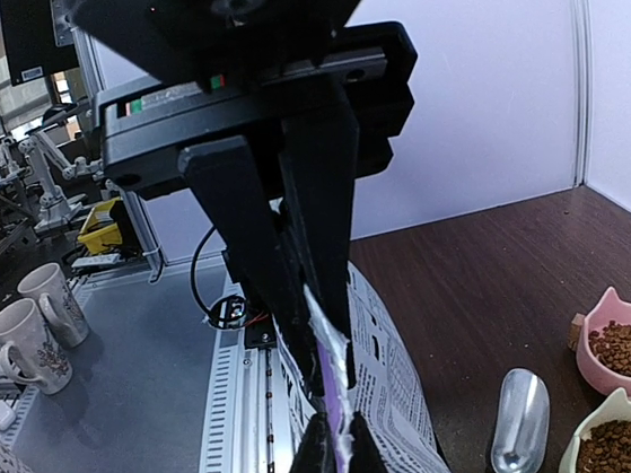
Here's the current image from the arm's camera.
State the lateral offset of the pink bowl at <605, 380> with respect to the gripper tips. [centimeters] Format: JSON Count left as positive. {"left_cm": -28.7}
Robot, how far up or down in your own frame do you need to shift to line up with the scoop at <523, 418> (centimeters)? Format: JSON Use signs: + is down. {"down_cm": 20.8}
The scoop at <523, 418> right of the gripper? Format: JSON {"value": true}
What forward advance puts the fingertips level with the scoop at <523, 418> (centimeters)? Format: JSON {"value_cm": 14.2}
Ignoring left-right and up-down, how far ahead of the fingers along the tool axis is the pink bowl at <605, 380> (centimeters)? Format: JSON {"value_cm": 15.5}
